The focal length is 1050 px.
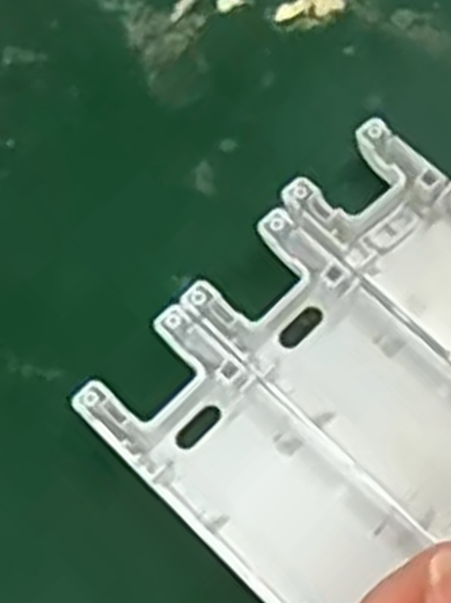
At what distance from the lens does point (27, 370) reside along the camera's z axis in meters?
0.29

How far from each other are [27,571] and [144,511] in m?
0.03

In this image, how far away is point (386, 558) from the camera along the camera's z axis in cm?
25.4

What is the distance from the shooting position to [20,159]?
32.2 cm

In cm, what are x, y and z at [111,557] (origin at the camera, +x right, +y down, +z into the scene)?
(-2.8, 6.3, 26.3)

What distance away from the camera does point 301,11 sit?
0.33 metres

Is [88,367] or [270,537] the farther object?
[88,367]

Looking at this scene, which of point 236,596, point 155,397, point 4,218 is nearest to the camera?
point 236,596

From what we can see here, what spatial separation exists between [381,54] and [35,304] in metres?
0.13

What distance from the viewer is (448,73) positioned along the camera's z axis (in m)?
0.32

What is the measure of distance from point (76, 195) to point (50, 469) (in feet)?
0.28

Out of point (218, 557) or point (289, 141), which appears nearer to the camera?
point (218, 557)

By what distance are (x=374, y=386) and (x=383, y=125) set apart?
7.7 cm

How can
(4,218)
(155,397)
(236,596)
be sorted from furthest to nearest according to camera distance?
1. (4,218)
2. (155,397)
3. (236,596)

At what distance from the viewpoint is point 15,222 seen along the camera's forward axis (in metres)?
0.31

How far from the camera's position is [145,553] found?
0.26 metres

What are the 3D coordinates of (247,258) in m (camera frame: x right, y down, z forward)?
(0.006, -0.012, 0.298)

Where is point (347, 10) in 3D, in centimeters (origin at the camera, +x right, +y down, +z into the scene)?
(3.9, -9.4, 33.3)

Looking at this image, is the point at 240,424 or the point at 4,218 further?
the point at 4,218

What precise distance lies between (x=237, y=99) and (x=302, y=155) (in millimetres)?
29

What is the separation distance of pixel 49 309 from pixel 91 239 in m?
0.03

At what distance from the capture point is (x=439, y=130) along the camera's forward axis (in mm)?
309

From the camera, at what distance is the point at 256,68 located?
32.7 cm
